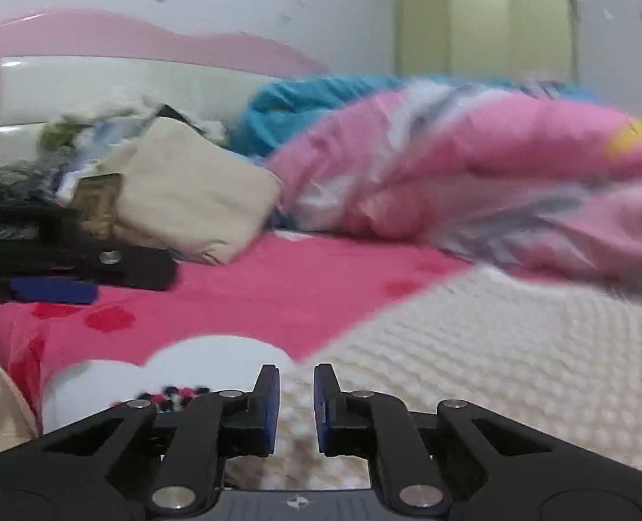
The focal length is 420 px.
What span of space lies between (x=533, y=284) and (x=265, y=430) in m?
0.312

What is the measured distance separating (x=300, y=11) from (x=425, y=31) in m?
0.878

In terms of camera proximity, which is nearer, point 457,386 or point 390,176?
point 457,386

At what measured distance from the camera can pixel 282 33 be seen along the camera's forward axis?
162.7 cm

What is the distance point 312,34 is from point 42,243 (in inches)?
76.78

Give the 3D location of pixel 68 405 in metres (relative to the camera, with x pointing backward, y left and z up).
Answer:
(-0.220, 0.157, -0.090)

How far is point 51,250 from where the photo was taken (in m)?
0.118

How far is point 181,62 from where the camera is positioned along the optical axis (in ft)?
4.116

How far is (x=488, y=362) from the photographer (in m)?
0.230

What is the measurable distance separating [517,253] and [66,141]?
98.1cm

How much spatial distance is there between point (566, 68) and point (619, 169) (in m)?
1.792

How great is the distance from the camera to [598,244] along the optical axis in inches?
18.78

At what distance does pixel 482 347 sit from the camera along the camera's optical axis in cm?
24.9

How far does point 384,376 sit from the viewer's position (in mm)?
217

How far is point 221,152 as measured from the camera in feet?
2.202

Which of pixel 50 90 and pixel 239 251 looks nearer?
pixel 239 251

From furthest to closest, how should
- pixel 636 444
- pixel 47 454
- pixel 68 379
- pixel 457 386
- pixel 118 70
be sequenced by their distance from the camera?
pixel 118 70 → pixel 68 379 → pixel 457 386 → pixel 636 444 → pixel 47 454

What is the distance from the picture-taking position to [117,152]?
569 millimetres

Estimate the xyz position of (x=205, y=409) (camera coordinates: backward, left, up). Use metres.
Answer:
(-0.085, 0.025, -0.032)

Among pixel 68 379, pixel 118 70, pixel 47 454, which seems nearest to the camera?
pixel 47 454

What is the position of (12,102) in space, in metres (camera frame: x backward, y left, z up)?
(-0.829, 0.792, 0.423)

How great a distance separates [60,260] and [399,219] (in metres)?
0.551

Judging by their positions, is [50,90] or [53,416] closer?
[53,416]
